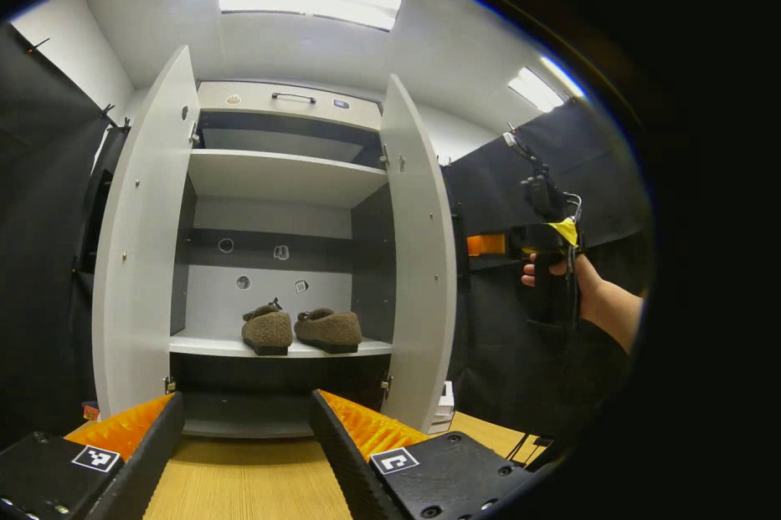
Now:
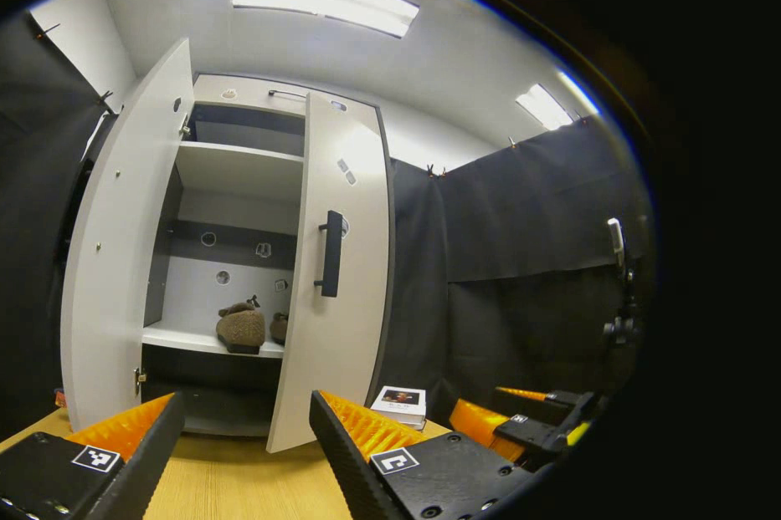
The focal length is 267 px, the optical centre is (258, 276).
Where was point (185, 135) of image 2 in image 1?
[195, 142]
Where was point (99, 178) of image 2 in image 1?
[120, 188]
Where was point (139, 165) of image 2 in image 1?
[155, 175]
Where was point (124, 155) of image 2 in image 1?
[140, 165]
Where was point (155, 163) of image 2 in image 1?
[170, 171]
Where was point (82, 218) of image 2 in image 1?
[106, 229]
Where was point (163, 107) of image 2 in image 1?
[172, 115]
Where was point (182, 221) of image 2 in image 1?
[198, 229]
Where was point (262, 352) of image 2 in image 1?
[290, 353]
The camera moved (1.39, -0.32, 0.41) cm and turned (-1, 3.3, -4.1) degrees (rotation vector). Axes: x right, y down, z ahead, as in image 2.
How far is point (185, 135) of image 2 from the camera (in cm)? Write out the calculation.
Match in image 1: (195, 142)
Lens distortion: too large to triangulate
Depth: about 51.8 cm
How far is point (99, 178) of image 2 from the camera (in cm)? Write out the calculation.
Match in image 1: (120, 188)
Lens distortion: too large to triangulate
Depth: about 21.3 cm
